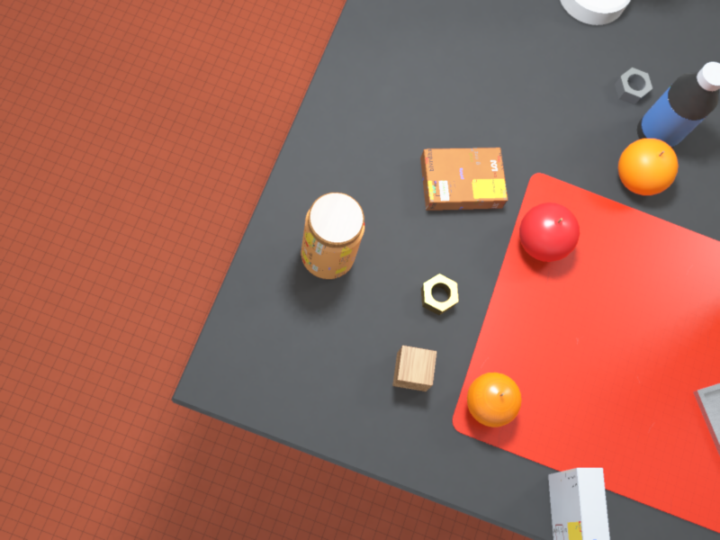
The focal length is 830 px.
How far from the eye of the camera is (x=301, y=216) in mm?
996

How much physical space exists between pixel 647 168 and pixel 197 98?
1289 millimetres

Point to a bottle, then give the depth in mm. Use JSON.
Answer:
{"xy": [682, 106], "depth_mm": 984}

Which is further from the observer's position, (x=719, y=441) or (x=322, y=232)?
(x=719, y=441)

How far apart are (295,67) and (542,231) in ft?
4.138

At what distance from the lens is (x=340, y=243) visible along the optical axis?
0.865 meters

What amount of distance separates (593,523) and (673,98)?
50.3cm

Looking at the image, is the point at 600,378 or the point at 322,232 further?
the point at 600,378

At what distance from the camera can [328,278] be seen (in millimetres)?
968

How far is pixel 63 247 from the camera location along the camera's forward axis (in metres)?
1.865

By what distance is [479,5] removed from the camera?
111.9cm

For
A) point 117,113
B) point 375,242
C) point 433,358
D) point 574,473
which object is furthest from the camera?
point 117,113

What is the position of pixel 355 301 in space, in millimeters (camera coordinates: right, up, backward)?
(-5, -37, -971)

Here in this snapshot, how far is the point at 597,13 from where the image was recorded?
43.42 inches

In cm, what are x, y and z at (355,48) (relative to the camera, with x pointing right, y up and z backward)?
(-0.6, 28.6, -107.6)

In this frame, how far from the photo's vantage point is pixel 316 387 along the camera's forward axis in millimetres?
935

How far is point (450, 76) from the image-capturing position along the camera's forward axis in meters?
1.079

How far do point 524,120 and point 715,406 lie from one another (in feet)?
1.375

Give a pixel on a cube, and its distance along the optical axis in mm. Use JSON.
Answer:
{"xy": [414, 368], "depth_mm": 914}

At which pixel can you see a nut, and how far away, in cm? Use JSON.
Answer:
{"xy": [637, 80], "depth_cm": 109.9}

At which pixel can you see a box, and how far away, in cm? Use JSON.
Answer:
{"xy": [463, 178], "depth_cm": 100.7}
